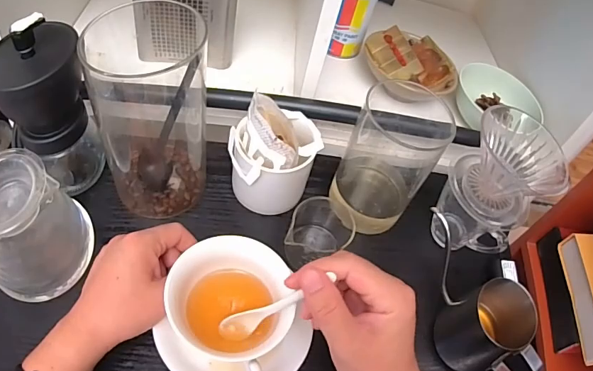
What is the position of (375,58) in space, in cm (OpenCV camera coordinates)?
(10.1, -16.5, 54.3)

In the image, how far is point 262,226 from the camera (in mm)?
468

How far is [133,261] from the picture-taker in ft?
1.10

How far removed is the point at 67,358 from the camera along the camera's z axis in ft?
0.93

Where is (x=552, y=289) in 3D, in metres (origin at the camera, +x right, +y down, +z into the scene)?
(0.369, 0.137, 0.536)

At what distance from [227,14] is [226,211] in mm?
229

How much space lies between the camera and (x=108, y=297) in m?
0.32

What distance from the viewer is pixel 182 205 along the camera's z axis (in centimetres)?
44.1

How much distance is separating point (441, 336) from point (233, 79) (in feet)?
1.27

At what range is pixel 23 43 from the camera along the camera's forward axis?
11.69 inches

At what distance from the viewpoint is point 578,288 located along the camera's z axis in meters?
0.48

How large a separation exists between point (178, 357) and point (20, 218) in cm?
17.9

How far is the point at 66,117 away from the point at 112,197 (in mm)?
110

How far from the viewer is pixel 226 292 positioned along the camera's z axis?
347 mm

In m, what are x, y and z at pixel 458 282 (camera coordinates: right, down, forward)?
(0.180, 0.103, 0.450)

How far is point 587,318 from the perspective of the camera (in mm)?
453
